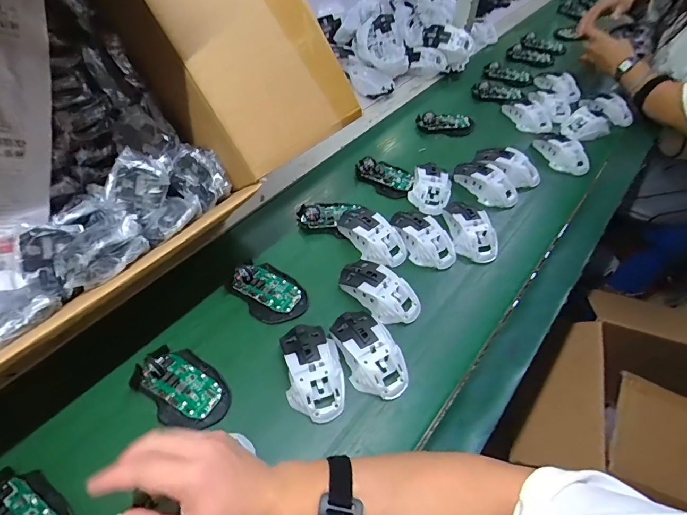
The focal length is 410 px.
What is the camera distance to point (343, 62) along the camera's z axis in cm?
88.3

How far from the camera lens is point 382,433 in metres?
0.44

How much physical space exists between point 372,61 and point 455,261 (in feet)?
1.76

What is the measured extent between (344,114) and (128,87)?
0.27m

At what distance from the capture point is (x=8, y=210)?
1.319 ft

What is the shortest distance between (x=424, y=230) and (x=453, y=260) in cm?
6.1

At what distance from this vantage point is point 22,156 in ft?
1.32

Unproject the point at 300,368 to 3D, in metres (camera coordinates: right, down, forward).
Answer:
(-0.047, 0.123, 0.447)

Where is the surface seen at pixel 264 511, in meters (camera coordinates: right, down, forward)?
(-0.063, 0.205, 0.327)

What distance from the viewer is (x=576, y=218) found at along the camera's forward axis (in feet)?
2.11

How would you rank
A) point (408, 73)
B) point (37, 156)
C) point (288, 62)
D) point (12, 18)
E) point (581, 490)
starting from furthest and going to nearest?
point (408, 73), point (288, 62), point (37, 156), point (12, 18), point (581, 490)

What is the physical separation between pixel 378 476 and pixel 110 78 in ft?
1.72

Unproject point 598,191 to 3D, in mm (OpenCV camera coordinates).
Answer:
(420, -108, 669)

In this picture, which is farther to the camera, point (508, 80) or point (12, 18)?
point (508, 80)

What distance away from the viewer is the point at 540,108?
799 millimetres

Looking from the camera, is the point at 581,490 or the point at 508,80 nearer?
the point at 581,490

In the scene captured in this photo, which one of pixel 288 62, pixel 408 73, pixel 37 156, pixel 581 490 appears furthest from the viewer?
pixel 408 73

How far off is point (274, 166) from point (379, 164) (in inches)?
10.47

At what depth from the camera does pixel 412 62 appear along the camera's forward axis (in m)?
0.91

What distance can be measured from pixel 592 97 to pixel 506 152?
1.095 feet

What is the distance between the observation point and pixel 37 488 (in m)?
0.39

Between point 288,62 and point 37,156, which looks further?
point 288,62

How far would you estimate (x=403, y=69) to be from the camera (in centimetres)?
89.6
